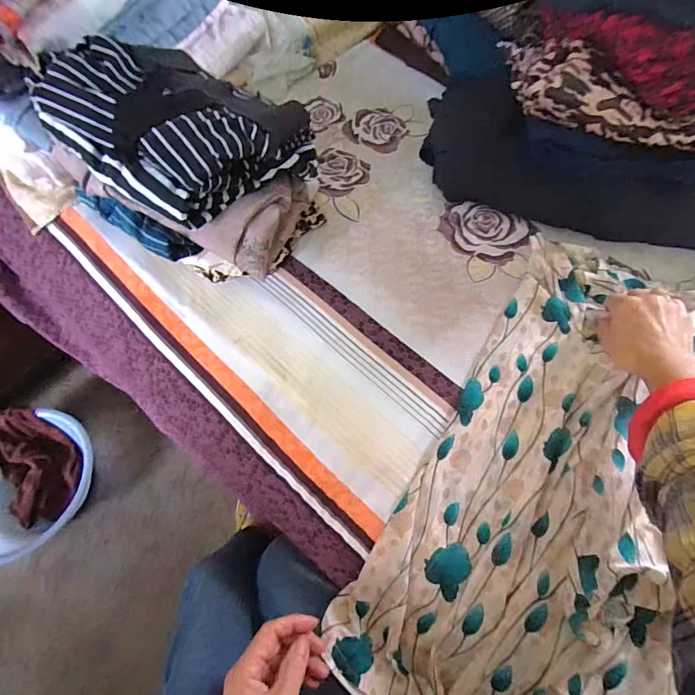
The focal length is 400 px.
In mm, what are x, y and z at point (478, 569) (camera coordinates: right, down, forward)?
(129, 219, 399)

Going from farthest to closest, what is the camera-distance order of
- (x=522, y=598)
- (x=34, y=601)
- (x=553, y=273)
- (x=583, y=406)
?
1. (x=34, y=601)
2. (x=553, y=273)
3. (x=583, y=406)
4. (x=522, y=598)

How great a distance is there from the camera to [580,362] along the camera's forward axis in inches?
18.41

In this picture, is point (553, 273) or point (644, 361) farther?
point (553, 273)

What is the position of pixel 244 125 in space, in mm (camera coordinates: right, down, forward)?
(-111, -237, 433)

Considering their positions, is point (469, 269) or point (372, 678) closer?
point (372, 678)

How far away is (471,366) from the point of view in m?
0.478

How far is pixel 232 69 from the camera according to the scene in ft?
2.494

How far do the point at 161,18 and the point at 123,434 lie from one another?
2.966ft

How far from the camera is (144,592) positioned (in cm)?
98.7

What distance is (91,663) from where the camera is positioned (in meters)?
0.920

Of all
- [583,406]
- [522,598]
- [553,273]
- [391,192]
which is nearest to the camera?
[522,598]

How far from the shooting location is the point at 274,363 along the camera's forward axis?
51.3cm

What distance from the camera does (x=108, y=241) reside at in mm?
591

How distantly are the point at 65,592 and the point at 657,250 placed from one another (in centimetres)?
137.5

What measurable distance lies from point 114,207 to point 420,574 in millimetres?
570

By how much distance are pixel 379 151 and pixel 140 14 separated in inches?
16.52

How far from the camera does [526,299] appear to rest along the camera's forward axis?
0.513 metres

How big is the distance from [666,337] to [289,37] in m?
0.861

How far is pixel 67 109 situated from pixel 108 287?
218 millimetres

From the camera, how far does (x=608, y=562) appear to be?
374 millimetres

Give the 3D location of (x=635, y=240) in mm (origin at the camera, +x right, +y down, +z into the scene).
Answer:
(418, -155, 587)

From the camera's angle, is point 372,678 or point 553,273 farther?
point 553,273
